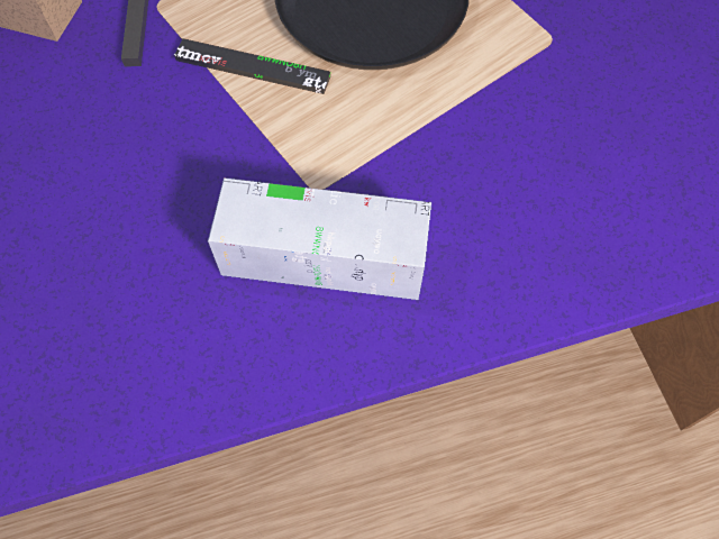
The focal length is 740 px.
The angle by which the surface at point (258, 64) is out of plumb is 90 degrees.
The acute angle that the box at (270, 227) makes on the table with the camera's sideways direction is 8 degrees.
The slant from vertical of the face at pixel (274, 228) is 90 degrees.
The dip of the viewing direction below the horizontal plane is 64 degrees.
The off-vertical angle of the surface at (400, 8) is 90 degrees.
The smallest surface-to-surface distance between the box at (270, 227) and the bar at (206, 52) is 14 centimeters.
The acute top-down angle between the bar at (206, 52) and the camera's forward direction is 75 degrees.
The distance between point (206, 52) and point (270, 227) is 24 centimeters.
